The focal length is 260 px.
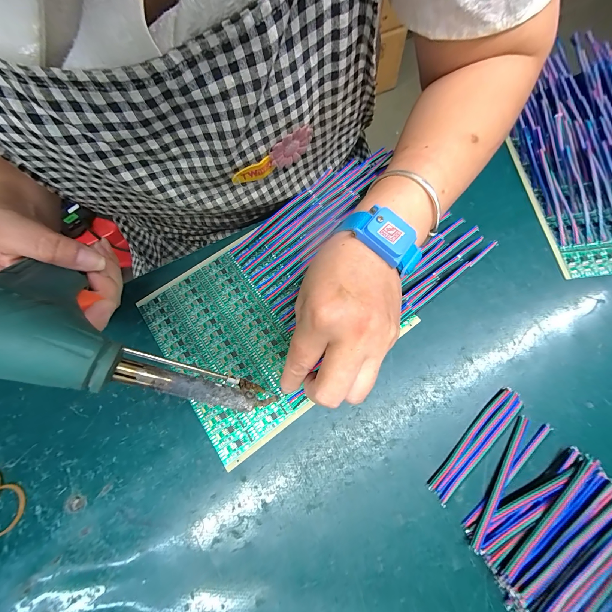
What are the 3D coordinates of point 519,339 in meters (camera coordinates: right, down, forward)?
(0.178, 0.028, 0.214)

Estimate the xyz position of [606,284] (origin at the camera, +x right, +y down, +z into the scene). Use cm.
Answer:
(26.7, -1.9, 22.8)

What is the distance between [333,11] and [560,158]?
10.41 inches

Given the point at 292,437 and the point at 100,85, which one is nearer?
the point at 100,85

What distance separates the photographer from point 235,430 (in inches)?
7.89

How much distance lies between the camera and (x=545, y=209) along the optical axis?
24.8cm

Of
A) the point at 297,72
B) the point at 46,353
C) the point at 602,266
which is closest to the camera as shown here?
the point at 46,353

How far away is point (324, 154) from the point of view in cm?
23.8

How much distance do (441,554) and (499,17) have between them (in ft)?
1.19

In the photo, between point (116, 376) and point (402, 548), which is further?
point (402, 548)

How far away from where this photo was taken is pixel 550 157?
25.7 centimetres

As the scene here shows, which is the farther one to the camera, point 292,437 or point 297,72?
point 292,437

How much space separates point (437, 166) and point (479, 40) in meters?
0.10

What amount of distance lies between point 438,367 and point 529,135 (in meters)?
0.26

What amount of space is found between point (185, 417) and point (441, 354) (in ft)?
0.71

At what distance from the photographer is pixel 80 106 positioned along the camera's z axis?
0.453 ft

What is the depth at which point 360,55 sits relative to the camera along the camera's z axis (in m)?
0.17

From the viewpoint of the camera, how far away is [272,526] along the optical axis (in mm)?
181

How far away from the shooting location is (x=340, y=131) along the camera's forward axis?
227 mm

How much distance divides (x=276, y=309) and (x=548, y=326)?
23.1 centimetres

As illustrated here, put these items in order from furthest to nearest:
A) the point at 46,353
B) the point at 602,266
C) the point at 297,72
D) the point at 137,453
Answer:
1. the point at 602,266
2. the point at 137,453
3. the point at 297,72
4. the point at 46,353

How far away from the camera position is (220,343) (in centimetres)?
22.2

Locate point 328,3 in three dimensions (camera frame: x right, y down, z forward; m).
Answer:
(0.012, -0.161, 0.137)
